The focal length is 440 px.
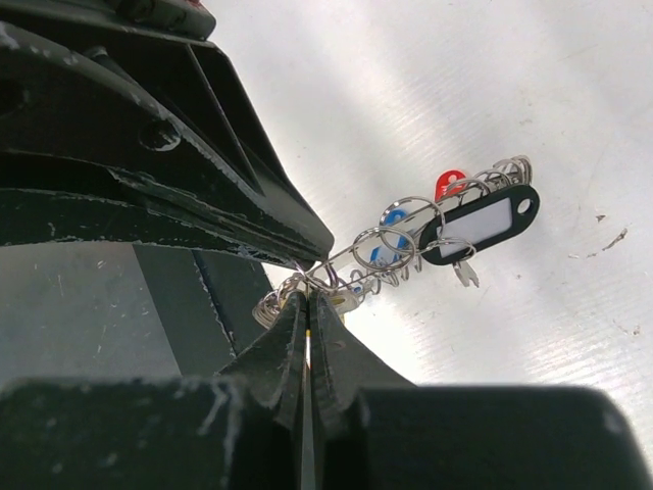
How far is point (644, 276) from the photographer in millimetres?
263

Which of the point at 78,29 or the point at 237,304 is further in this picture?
the point at 237,304

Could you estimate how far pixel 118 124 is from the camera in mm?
86

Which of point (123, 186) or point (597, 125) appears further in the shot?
point (597, 125)

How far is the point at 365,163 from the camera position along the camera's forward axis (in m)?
0.34

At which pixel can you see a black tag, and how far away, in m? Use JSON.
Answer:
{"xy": [482, 223], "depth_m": 0.164}

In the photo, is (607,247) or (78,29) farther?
(607,247)

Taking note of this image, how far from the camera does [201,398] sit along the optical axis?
1.26 inches

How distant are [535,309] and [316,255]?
196 millimetres

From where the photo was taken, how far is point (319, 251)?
6.02 inches

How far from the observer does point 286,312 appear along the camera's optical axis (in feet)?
0.39

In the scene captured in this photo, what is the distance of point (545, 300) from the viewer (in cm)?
28.5

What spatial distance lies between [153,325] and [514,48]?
0.39m

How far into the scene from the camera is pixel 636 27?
10.72 inches

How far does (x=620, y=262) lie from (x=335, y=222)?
0.628ft

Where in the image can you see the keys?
(393, 219)

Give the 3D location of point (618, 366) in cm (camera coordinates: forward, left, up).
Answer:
(26.7, -17.5, -7.3)

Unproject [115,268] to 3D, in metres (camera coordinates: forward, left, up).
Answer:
(0.450, 0.220, -0.025)

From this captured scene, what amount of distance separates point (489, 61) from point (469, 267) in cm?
14.3
